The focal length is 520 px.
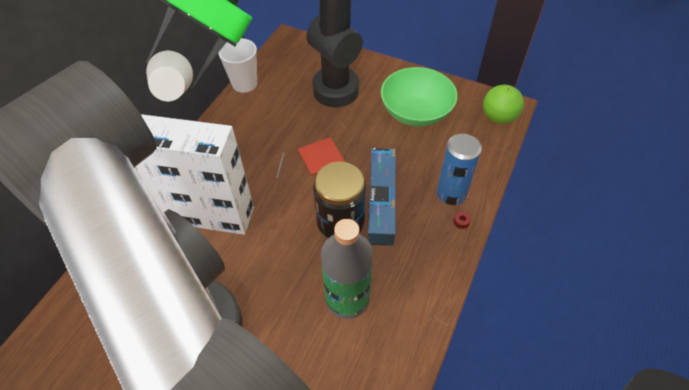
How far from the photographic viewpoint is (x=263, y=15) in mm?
2702

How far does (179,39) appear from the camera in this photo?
1091mm

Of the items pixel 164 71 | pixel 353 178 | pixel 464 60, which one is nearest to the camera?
pixel 164 71

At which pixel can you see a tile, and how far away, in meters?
(319, 154), 0.972 meters

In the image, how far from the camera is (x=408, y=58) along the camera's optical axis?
249.2 cm

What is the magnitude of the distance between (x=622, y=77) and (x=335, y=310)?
86.85 inches

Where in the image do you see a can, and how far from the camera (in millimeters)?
(458, 168), 820 millimeters

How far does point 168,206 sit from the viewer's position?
33.23 inches

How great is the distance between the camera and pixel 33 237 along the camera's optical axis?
3.007ft

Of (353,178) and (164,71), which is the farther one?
(353,178)

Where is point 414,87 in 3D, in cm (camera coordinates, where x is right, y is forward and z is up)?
(14.3, 105.7, 21.9)

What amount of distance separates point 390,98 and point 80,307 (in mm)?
662

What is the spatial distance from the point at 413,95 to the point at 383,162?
0.217 m

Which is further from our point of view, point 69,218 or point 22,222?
point 22,222

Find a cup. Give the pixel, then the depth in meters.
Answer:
(169,75), 0.729 meters

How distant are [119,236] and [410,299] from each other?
51.7 centimetres

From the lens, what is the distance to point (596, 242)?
189.7 cm

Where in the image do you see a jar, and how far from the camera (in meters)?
(339, 196), 0.774 meters

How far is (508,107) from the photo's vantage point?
96.5 cm

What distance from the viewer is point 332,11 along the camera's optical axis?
2.913 ft

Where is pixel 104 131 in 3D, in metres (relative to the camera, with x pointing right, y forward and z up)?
(-0.204, 0.441, 0.054)
